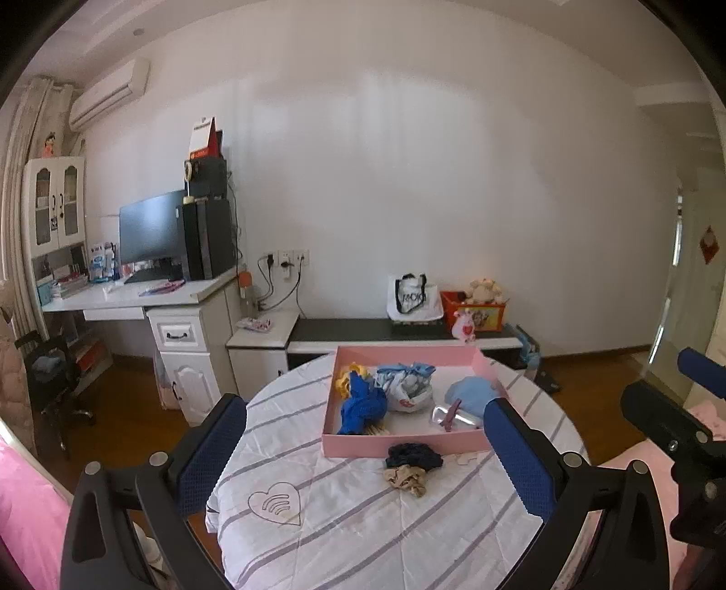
Query: How far does the camera sit from the surface at column 383, row 379?
Result: 1.5 feet
Query: Compute the depth difference, the pink clip at column 450, row 416 minus the beige scrunchie at column 406, row 479.
Result: 0.3 feet
Query: Guess how far the monitor at column 149, row 236 is from the lens.
Result: 4.5 feet
